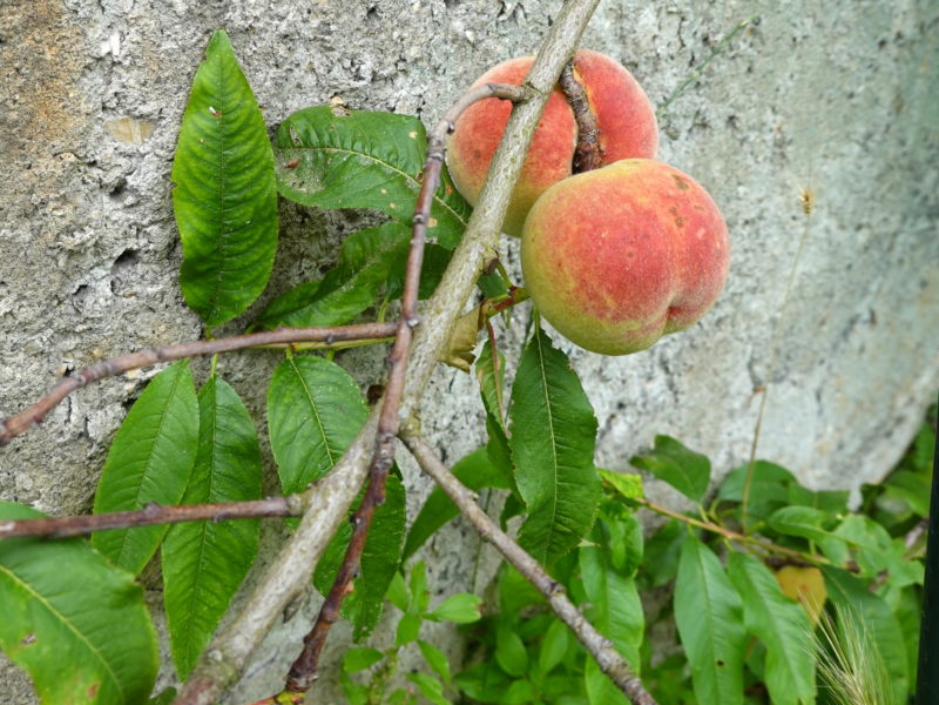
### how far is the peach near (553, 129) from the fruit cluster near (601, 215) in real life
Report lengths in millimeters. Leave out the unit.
50

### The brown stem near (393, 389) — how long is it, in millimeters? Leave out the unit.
171

